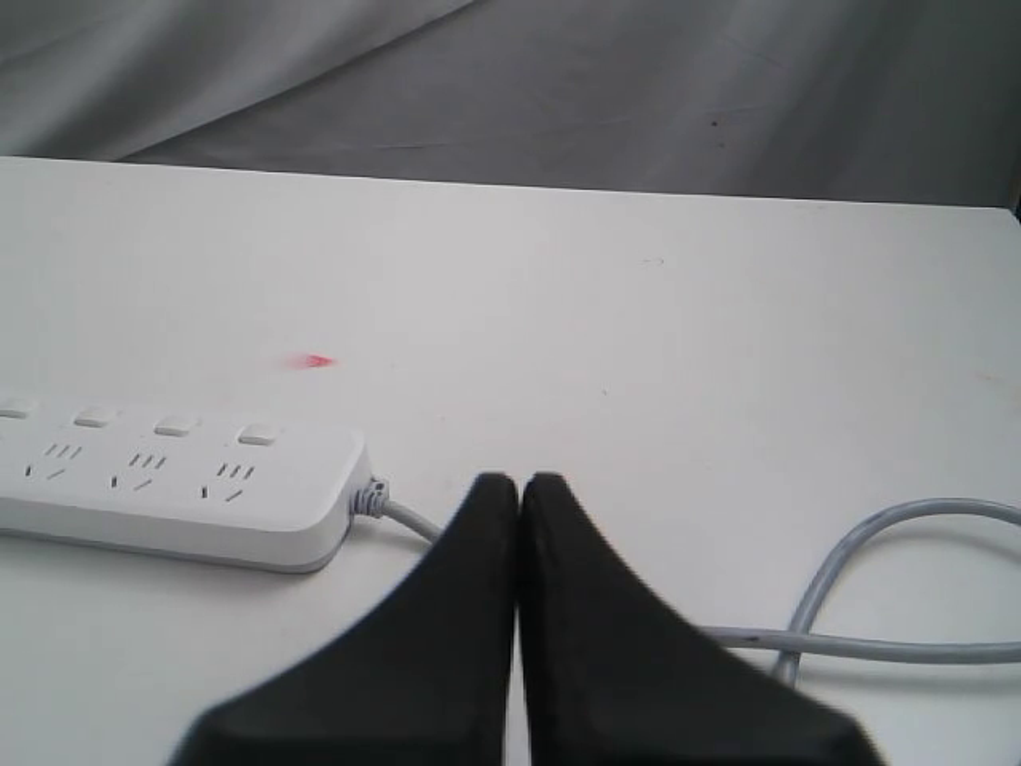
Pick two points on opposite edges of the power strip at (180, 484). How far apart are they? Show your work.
Actual span ≈ 6.9 cm
Opposite edges: (173, 556), (188, 412)
Apparent span = √((188 - 173)² + (556 - 412)²) = 145 px
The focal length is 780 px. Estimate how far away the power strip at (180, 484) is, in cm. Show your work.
Distance = focal length · actual span / apparent span = 780 · 6.9 / 145 = 37.1 cm
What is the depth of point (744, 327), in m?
0.500
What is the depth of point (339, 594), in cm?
32.9
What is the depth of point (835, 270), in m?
0.561
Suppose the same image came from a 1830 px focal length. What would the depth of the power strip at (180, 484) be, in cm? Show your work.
Distance = focal length · actual span / apparent span = 1830 · 6.9 / 145 = 87.1 cm
